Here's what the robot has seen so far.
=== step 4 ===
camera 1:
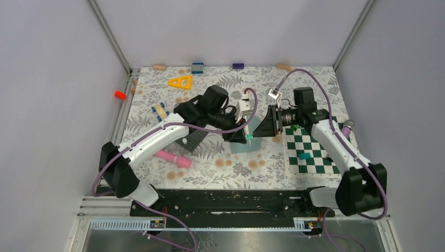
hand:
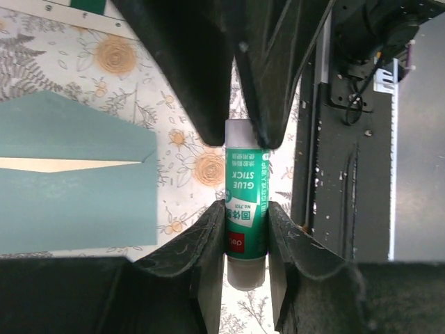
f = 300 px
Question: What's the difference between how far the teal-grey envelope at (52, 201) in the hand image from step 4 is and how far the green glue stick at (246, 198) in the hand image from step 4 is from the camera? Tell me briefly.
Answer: by 8.2 inches

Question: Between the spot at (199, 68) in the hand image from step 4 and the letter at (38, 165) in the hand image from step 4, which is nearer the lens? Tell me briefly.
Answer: I'd say the spot at (199, 68) in the hand image from step 4.

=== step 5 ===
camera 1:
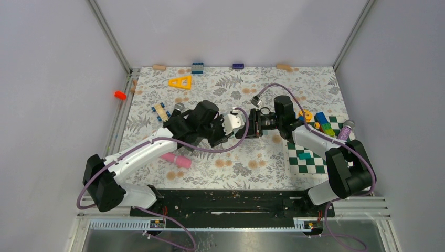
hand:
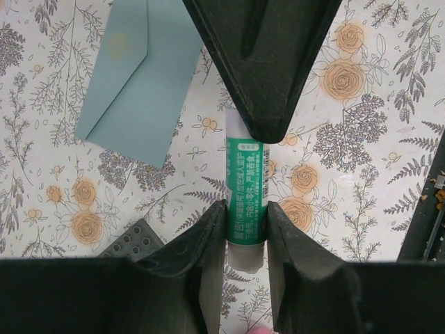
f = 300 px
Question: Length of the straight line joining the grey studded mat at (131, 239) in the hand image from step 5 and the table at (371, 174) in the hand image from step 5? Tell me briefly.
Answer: Estimated: 10.4 inches.

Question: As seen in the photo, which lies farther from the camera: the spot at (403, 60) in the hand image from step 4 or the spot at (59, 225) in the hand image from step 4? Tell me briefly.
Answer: The spot at (403, 60) in the hand image from step 4, by depth.

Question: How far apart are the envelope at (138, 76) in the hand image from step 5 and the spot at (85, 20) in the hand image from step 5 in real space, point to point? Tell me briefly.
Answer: Around 3.5 inches, point to point.

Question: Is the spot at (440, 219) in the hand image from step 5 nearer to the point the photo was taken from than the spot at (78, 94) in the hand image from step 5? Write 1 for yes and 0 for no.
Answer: 1

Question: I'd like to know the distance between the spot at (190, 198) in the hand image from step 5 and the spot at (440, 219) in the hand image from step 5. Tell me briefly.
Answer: Somewhere around 10.3 inches.

